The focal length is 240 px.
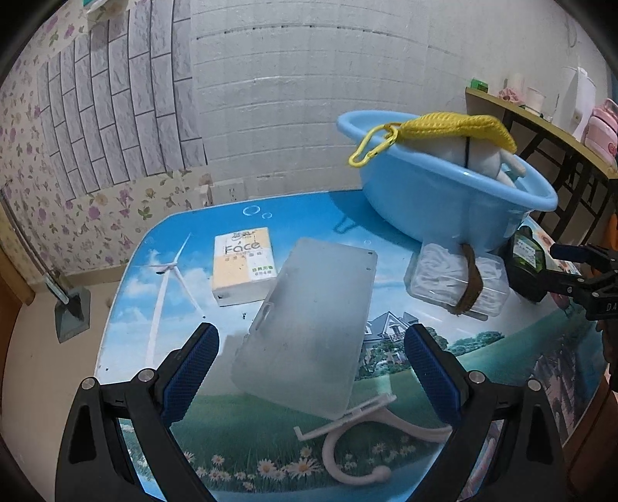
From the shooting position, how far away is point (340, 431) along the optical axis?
3.67 inches

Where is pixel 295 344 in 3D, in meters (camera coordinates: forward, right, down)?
(0.115, -0.008, 0.044)

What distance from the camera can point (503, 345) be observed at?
13.0 centimetres

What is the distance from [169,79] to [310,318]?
71.1 centimetres

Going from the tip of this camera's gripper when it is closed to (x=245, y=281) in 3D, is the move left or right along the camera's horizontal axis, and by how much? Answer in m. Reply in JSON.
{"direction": "left", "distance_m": 0.043}

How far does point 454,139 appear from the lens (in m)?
0.116

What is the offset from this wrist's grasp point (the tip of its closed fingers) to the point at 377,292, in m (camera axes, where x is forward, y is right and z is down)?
(0.044, 0.051, -0.009)

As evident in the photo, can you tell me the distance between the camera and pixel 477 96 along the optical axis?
52.3cm

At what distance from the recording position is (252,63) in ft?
1.493

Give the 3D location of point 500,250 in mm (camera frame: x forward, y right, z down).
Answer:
(191, 200, -8)

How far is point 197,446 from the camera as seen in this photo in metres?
0.091

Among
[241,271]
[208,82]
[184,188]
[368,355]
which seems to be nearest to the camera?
[368,355]

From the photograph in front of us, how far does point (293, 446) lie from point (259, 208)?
232 mm

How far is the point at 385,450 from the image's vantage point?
0.092 meters

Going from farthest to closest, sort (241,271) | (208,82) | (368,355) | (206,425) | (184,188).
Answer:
1. (184,188)
2. (208,82)
3. (241,271)
4. (368,355)
5. (206,425)

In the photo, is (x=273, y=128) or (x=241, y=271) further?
(x=273, y=128)

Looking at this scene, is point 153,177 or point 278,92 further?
point 153,177

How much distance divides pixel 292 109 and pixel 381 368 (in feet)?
2.202

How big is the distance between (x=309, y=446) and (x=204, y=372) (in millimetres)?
69

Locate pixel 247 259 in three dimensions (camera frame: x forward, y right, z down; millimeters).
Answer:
(168, -45, 1)

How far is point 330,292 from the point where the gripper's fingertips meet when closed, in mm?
20

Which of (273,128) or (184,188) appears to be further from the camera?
(184,188)

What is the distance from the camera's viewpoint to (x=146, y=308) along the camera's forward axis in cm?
16.1

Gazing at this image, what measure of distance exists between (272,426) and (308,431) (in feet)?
0.065

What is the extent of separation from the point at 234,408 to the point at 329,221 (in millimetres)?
190

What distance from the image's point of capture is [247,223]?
240 mm

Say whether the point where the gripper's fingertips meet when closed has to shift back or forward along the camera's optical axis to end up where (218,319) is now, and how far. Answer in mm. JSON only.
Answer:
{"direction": "forward", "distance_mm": 27}
